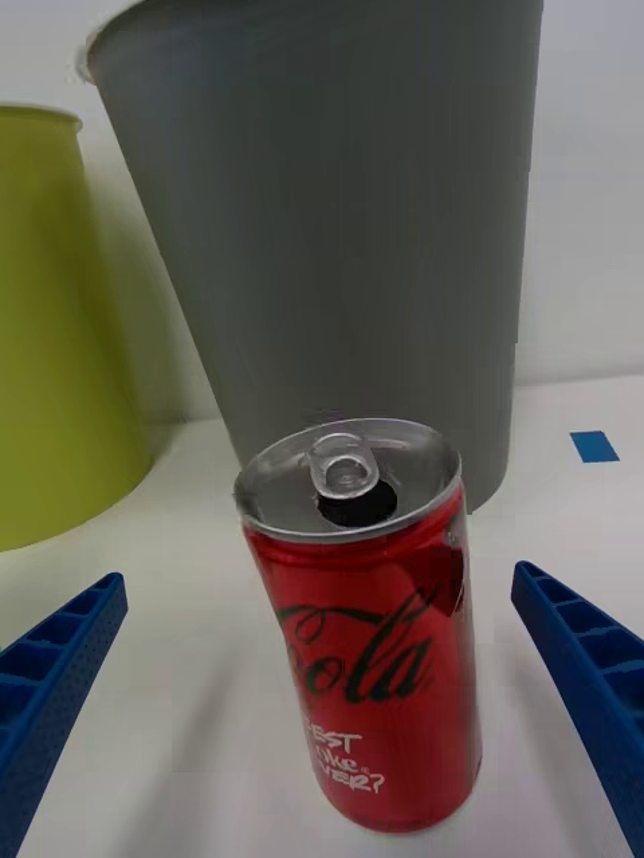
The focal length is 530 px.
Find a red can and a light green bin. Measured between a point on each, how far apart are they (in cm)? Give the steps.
Red can: pixel (366, 630), depth ≈ 10.9 cm
Light green bin: pixel (55, 337), depth ≈ 29.7 cm
Offset across the image ≈ 18.6 cm
Depth offset = 29.7 − 10.9 = 18.8 cm
Straight-line distance = √(offset across the image² + depth offset²) = √(18.6² + 18.8²) = 26.4 cm
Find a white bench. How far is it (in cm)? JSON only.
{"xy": [188, 510], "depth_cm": 32.6}
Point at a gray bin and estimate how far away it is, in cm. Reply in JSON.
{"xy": [349, 203], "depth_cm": 18.8}
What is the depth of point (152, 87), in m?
0.18
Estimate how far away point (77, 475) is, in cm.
32.4
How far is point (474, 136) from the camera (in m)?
0.19
